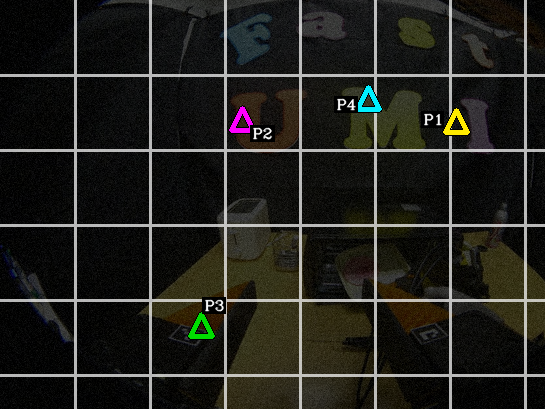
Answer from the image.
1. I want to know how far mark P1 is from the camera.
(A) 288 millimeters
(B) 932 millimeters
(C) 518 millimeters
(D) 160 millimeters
(C) 518 millimeters
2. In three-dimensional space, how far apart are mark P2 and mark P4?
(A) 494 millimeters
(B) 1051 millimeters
(A) 494 millimeters
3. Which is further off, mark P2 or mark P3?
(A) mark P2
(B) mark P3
(A) mark P2
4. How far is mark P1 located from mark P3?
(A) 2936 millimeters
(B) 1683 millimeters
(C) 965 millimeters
(C) 965 millimeters
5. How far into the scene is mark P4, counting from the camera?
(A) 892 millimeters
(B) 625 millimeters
(B) 625 millimeters
